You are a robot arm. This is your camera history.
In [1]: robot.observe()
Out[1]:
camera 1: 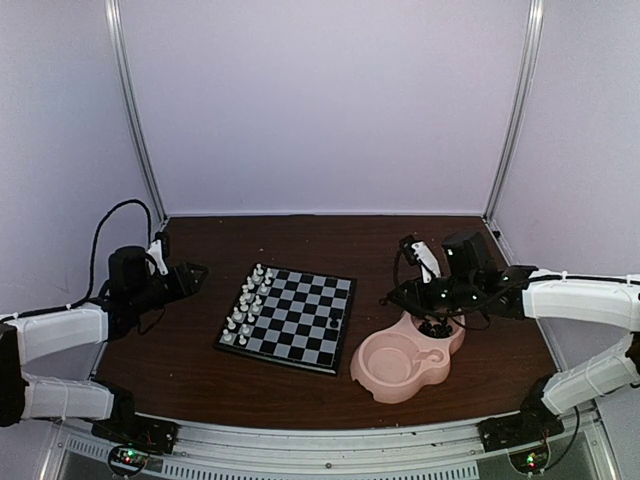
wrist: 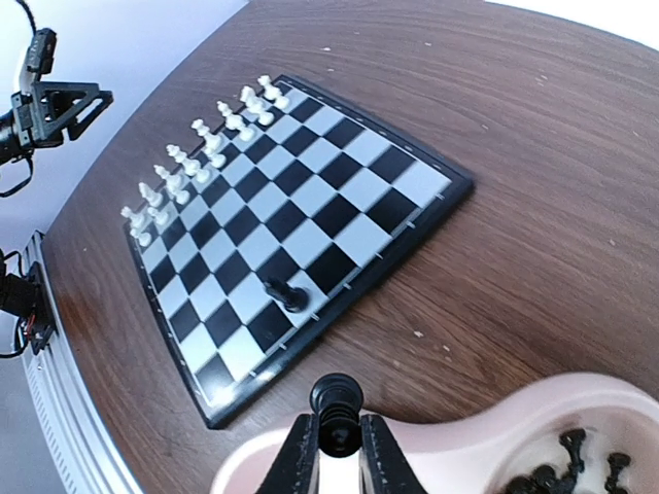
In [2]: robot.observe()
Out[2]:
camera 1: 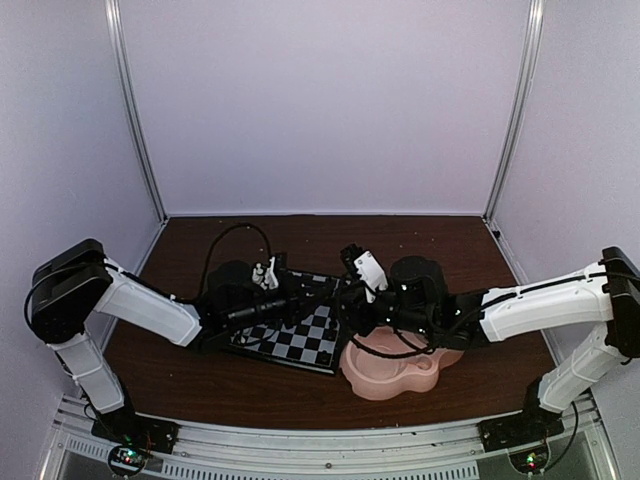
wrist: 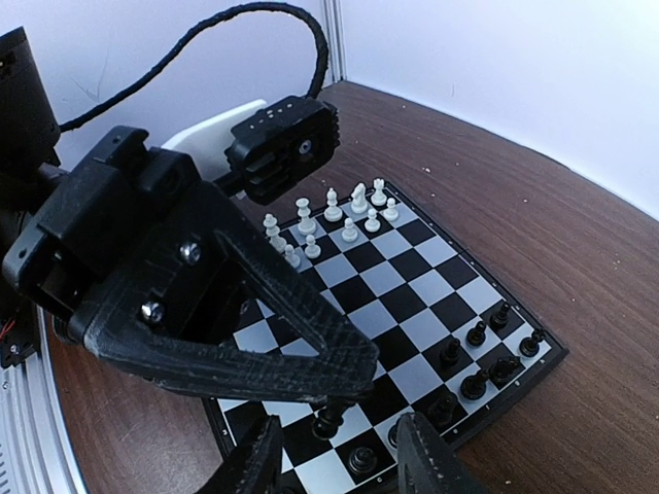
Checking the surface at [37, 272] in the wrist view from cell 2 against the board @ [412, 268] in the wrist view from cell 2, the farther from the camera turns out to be the board @ [412, 268] in the wrist view from cell 2.
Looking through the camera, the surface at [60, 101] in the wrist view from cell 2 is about 41.9 centimetres away.
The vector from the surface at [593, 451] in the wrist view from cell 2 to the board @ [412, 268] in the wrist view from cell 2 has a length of 23.6 centimetres.
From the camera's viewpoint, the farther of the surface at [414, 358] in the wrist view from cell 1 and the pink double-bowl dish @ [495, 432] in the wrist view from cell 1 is the surface at [414, 358] in the wrist view from cell 1.
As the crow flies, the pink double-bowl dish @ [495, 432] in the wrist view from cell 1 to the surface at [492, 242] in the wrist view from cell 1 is 13.7 centimetres.
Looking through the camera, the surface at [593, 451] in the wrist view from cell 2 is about 19.1 centimetres away.
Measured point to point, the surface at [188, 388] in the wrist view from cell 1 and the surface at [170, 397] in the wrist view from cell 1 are 4.2 centimetres apart.
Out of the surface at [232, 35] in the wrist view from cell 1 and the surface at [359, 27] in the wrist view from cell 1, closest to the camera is the surface at [359, 27] in the wrist view from cell 1.
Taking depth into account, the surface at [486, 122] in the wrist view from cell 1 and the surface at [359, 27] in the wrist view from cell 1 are 26.0 centimetres apart.
